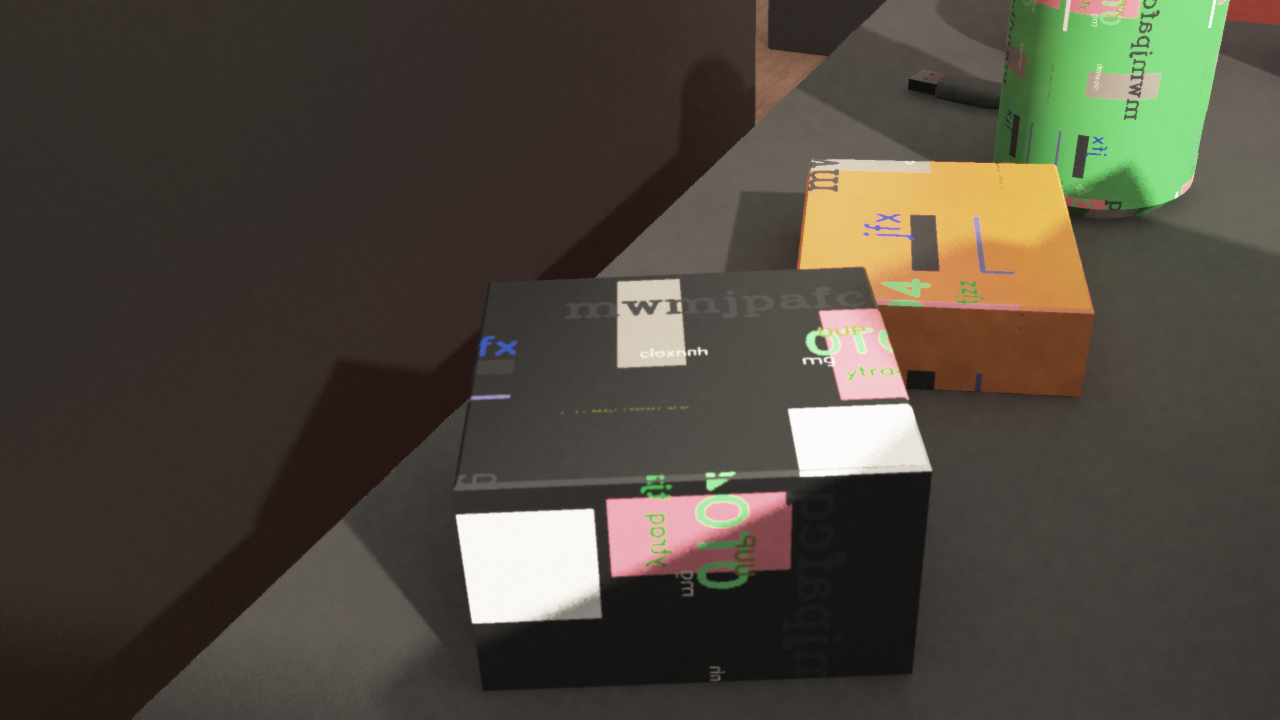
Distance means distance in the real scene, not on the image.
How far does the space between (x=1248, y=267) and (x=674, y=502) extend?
23.7cm

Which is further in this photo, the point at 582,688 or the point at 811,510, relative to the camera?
the point at 582,688

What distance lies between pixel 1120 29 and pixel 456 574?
245 mm

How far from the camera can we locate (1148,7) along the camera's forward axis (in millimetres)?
372

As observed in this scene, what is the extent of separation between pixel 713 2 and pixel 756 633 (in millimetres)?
438

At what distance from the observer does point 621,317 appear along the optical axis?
0.904 ft

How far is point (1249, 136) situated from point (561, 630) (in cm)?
34.0

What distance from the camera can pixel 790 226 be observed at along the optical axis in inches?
16.51

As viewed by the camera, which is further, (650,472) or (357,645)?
(357,645)

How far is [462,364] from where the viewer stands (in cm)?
49.1

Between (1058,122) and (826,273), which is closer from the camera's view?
(826,273)

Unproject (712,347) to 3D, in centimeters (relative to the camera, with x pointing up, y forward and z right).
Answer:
(0.3, 26.4, 1.5)

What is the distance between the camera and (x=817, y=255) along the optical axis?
348 mm

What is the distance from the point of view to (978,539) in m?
0.289

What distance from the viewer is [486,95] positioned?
0.466 m

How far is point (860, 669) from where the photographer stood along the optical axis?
255 mm

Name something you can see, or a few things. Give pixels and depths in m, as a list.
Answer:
- box [959, 269]: 0.338 m

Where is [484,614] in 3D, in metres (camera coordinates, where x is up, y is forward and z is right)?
(-0.048, 0.246, -0.029)
